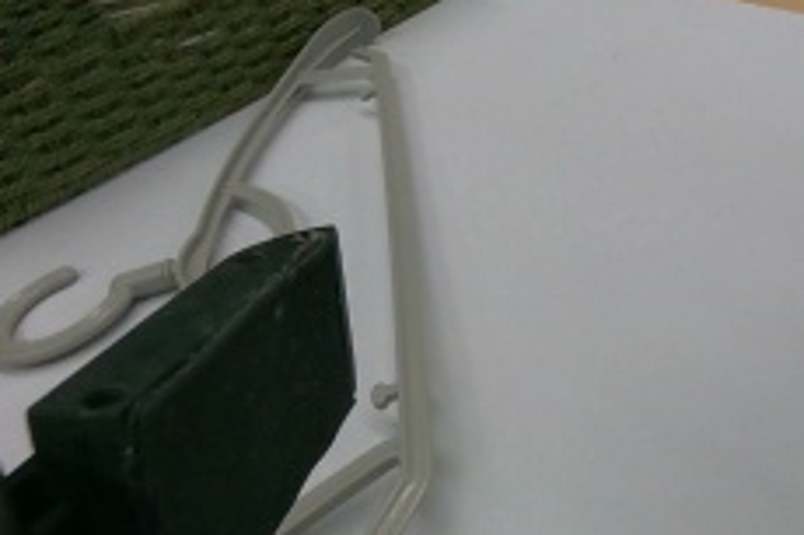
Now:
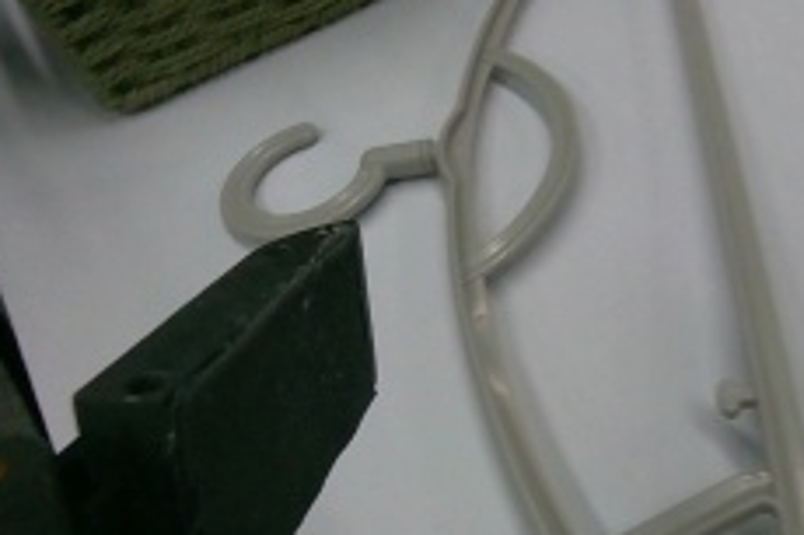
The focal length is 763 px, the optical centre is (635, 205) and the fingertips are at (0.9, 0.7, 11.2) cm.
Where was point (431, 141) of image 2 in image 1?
[171, 261]
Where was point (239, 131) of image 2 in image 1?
[2, 284]
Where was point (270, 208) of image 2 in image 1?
[29, 337]
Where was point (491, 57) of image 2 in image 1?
[229, 190]
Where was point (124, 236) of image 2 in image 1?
out of view
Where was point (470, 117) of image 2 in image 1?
[208, 238]
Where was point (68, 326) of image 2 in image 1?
out of view
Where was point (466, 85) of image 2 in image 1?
[206, 214]
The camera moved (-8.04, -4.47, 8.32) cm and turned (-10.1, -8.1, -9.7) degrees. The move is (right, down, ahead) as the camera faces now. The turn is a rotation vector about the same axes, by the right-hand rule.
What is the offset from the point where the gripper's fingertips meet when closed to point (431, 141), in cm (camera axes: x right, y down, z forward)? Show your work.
Same point in image 1: (171, 261)
Lens distortion: small
With the camera's turn undone = (171, 261) rotated by (10.1, 8.1, 9.7) degrees = (312, 62)
Disparity in x = 312 - 431 = -119 px
Pixels from centre = 312 - 635 = -323 px
Depth = (focal length · move right - pixels from centre · move ahead) / disparity = (763 · (-8.04) - (-323) · 8.32) / (-119) = (-6134.52 - (-2687.36)) / (-119) = -3447.16 / (-119) = 29.0 cm
Right of the camera = (x - centre x) · depth / focal length = (431 - 635) · 29.0 / 763 = -7.8 cm
Down from the camera = (y - centre y) · depth / focal length = (141 - 205) · 29.0 / 763 = -2.4 cm
From the fingertips = (right, down, depth) - fingertips = (-7.8, -2.4, 29.0) - (0.9, 0.7, 11.2) = (-8.7, -3.1, 17.8) cm
Between the fingers? no
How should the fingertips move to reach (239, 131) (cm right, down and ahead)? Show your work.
Same point in image 1: (2, 284)
Lens distortion: small
With the camera's turn undone = (2, 284) rotated by (10.1, 8.1, 9.7) degrees = (168, 59)
Disparity in y = 59 - 131 = -72 px
Pixels from centre = 59 - 205 = -146 px
Depth = (focal length · move down - pixels from centre · move ahead) / disparity = (763 · (-4.47) - (-146) · 8.32) / (-72) = (-3410.61 - (-1214.72)) / (-72) = -2195.89 / (-72) = 30.5 cm
Right of the camera = (x - centre x) · depth / focal length = (239 - 635) · 30.5 / 763 = -15.8 cm
Down from the camera = (y - centre y) · depth / focal length = (131 - 205) · 30.5 / 763 = -3.0 cm
From the fingertips = (right, down, depth) - fingertips = (-15.8, -3.0, 30.5) - (0.9, 0.7, 11.2) = (-16.7, -3.7, 19.3) cm
Between the fingers? no
